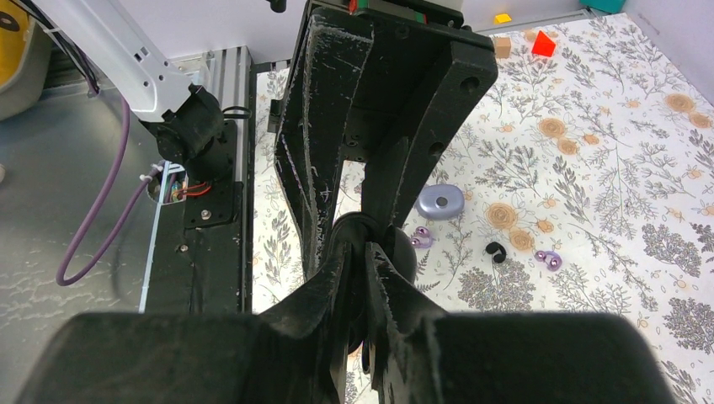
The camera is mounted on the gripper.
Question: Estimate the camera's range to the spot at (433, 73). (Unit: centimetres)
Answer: The camera is 14.7 centimetres from the spot at (433, 73).

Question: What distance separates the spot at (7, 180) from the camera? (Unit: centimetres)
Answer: 59.7 centimetres or so.

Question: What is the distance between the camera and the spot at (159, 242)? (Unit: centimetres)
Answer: Its depth is about 50.4 centimetres.

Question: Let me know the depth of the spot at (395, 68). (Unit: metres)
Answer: Roughly 0.151 metres from the viewpoint.

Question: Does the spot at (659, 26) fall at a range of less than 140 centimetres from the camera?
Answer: yes

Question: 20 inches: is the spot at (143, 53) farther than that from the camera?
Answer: no

